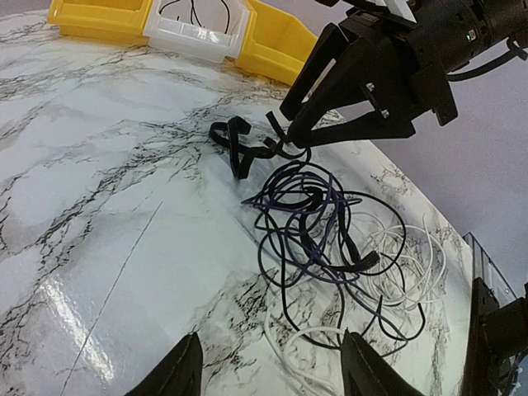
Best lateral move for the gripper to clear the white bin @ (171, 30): right.
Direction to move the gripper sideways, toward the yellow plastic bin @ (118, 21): left.
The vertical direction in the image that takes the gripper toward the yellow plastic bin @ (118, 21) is up.
